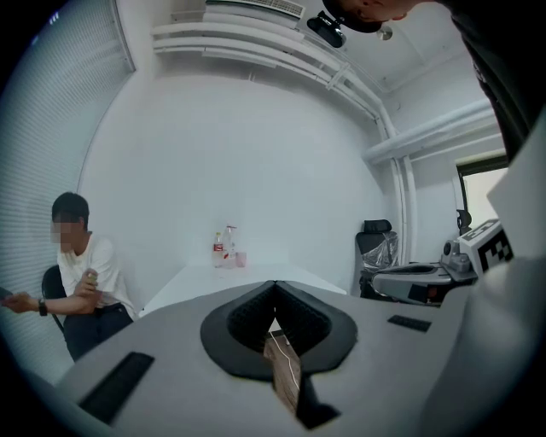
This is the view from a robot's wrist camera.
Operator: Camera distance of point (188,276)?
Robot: Approximately 0.609 meters
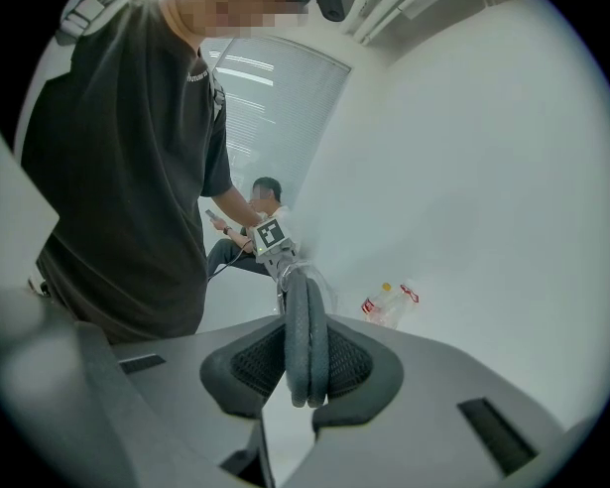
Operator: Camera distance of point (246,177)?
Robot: Approximately 1.208 meters
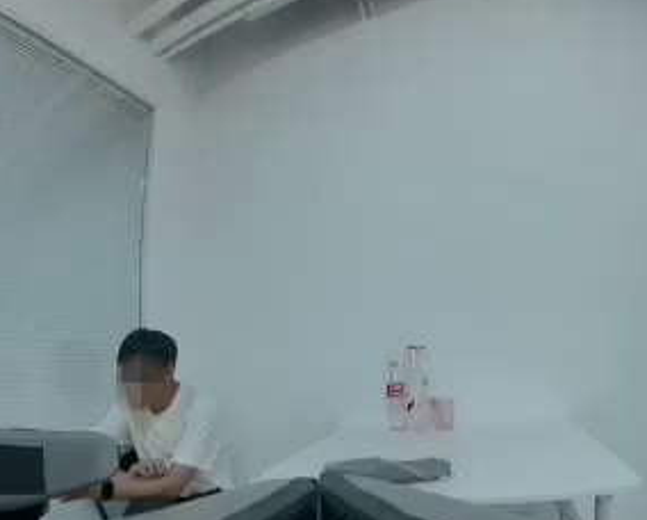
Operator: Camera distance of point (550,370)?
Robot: Approximately 0.983 meters
